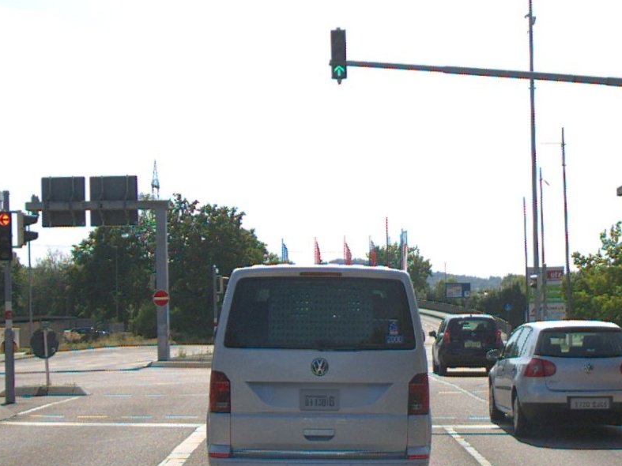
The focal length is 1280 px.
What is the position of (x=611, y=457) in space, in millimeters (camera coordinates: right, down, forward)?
(3338, 2380, 13953)

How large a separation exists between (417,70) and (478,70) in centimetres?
107

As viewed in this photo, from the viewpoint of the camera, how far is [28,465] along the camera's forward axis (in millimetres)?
13221

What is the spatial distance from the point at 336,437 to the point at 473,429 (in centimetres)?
796

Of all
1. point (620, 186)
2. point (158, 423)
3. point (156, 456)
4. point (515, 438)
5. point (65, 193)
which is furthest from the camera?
point (65, 193)

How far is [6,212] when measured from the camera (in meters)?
22.4

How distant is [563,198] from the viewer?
70.0 meters

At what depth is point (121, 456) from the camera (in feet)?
45.7

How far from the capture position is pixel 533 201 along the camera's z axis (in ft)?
163

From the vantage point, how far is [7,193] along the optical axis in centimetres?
2246

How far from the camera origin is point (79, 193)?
49005mm

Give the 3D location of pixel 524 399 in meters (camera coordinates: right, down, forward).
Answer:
(2.77, 2.05, 16.37)

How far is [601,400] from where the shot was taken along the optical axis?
15.6 meters

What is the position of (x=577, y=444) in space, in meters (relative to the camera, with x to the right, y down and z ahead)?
(3.23, 2.44, 15.26)

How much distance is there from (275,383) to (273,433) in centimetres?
37

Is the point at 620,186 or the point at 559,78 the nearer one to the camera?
the point at 559,78

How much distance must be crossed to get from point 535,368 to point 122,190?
114ft

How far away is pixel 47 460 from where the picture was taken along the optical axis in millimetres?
13672

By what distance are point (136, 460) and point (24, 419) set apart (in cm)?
566

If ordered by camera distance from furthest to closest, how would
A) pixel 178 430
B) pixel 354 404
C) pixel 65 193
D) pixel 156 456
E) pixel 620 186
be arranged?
pixel 65 193 → pixel 620 186 → pixel 178 430 → pixel 156 456 → pixel 354 404

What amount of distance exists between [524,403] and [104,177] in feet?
115

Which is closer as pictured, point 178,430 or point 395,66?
point 178,430

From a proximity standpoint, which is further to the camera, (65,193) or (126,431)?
(65,193)
